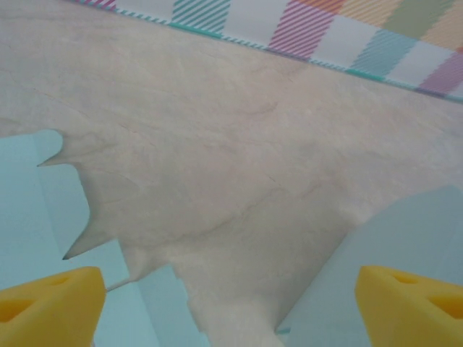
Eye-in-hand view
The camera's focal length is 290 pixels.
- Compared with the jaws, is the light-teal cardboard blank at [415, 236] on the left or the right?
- right
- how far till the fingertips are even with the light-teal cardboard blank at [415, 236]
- 11.3 centimeters
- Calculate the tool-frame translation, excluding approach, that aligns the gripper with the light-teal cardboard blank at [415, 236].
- right by 15.1 centimeters / down by 7.2 centimeters
